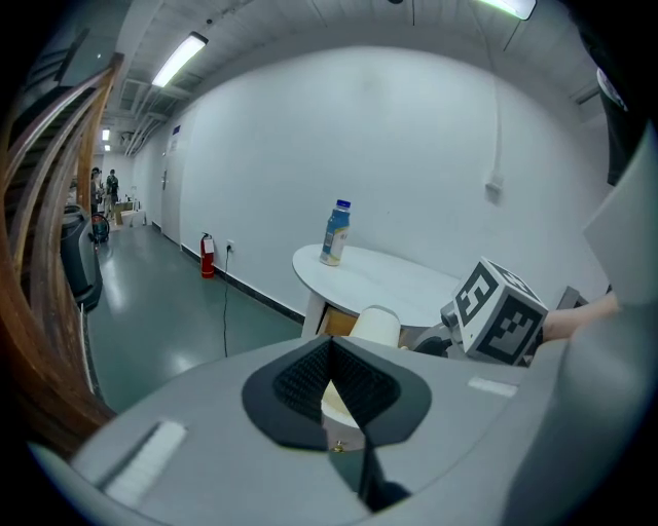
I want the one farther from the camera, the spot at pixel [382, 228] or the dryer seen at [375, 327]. The spot at pixel [382, 228].
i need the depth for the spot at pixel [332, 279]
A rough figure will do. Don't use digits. Four hundred two millimetres.
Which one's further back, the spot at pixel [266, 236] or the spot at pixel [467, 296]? The spot at pixel [266, 236].
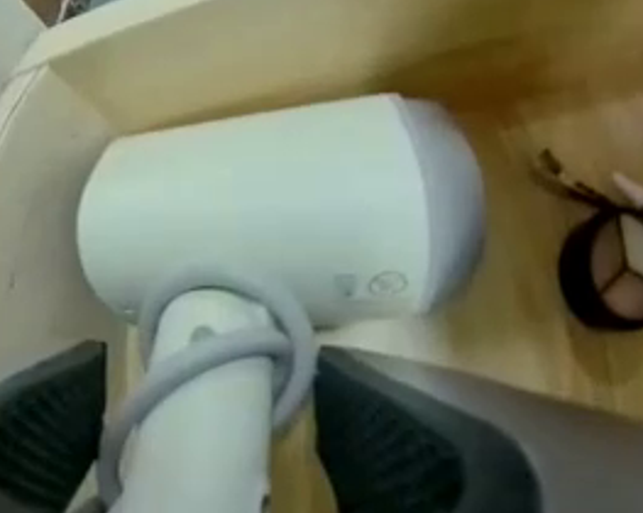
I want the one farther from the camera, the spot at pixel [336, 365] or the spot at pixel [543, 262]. The spot at pixel [543, 262].
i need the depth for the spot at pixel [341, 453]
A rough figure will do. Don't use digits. Ninety-two millimetres.
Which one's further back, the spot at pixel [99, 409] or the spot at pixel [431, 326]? The spot at pixel [431, 326].
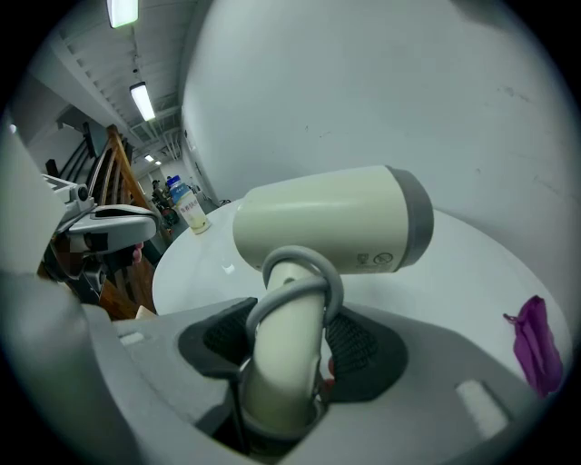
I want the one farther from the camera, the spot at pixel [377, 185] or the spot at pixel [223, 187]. The spot at pixel [223, 187].
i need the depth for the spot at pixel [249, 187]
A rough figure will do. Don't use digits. One thousand sixty-six millimetres.
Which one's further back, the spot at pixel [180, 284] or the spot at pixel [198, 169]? The spot at pixel [198, 169].
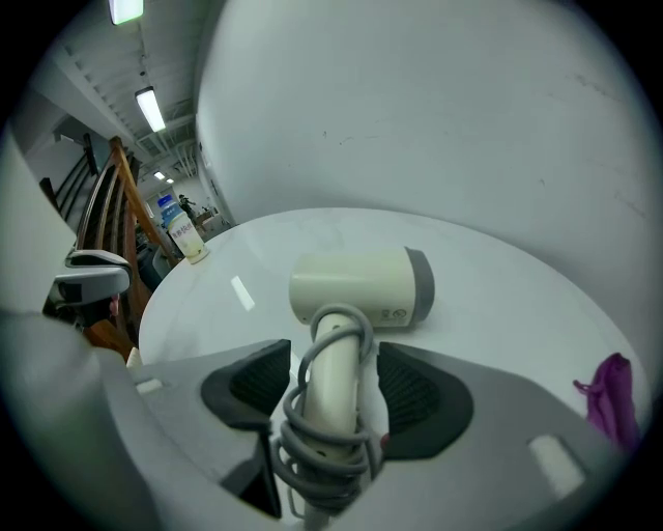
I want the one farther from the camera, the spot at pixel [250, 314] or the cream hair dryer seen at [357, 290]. The spot at pixel [250, 314].
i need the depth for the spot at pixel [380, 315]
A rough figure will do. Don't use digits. One hundred eighteen millimetres.
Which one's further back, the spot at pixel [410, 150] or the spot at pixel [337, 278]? The spot at pixel [410, 150].
